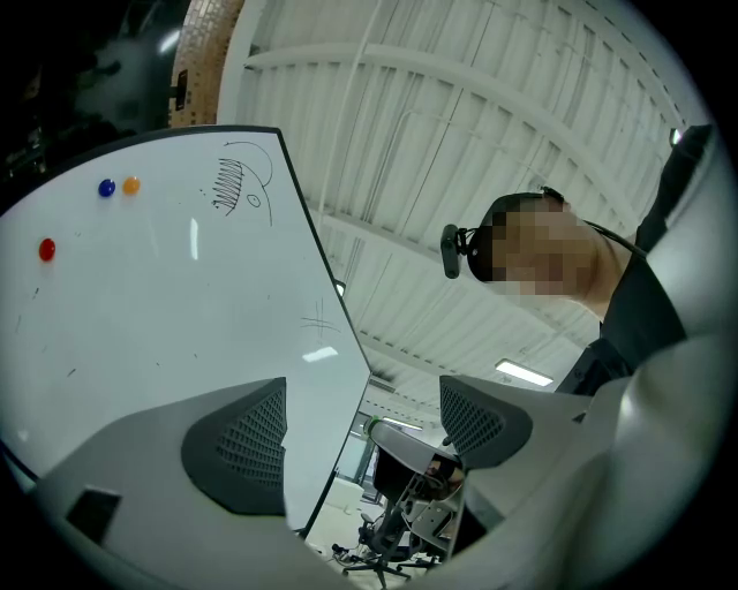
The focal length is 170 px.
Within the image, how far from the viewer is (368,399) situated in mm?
4237

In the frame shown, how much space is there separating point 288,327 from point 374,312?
6.542ft

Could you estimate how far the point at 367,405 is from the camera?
4.378 m

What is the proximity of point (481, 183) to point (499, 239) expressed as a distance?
1.366 metres

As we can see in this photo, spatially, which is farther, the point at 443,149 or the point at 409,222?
the point at 409,222

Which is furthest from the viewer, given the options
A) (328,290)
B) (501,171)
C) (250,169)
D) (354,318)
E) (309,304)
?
(354,318)

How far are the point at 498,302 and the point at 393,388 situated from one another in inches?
115.06

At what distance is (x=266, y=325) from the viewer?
1.250 ft

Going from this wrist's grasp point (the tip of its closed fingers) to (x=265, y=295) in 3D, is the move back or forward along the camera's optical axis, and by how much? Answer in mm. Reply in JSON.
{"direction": "forward", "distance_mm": 270}

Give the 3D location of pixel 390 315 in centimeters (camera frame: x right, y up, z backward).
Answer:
(28.8, -27.1, -235.1)

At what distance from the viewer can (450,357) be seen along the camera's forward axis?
8.341 ft

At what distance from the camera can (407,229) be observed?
1.566 m

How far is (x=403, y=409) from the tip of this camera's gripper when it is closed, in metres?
5.136

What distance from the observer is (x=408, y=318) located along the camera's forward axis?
2284 mm

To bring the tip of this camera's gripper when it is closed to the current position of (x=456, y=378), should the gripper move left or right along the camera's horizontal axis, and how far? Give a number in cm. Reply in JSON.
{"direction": "right", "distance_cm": 3.4}

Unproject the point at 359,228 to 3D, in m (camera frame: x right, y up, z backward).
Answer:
(-0.093, 0.619, -1.552)

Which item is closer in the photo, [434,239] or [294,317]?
[294,317]

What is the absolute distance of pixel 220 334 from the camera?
275 mm

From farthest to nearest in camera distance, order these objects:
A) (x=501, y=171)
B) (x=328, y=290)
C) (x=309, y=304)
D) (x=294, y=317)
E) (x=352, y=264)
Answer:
(x=352, y=264) > (x=501, y=171) > (x=328, y=290) > (x=309, y=304) > (x=294, y=317)

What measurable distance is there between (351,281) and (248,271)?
184.6 cm

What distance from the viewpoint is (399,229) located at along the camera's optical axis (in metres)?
1.589

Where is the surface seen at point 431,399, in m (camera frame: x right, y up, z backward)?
(1.453, -2.421, -3.573)

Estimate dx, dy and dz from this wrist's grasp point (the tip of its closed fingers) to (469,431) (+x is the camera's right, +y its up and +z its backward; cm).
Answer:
(3.4, -0.4, 5.4)

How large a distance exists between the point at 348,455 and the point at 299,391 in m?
5.155

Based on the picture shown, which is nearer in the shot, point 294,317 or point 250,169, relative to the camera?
point 250,169

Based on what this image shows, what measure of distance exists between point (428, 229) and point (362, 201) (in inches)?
26.19

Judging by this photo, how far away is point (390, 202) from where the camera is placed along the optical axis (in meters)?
1.448
